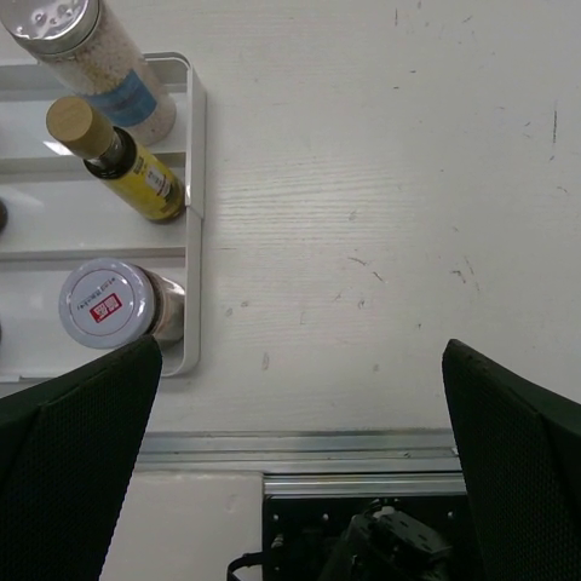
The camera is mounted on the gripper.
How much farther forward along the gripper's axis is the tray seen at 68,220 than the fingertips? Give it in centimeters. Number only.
23.2
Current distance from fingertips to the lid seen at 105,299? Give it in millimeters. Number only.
209
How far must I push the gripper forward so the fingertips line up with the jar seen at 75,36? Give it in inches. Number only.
8.5
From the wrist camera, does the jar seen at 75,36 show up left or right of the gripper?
left
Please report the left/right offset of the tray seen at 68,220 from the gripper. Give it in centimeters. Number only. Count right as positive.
-21.7
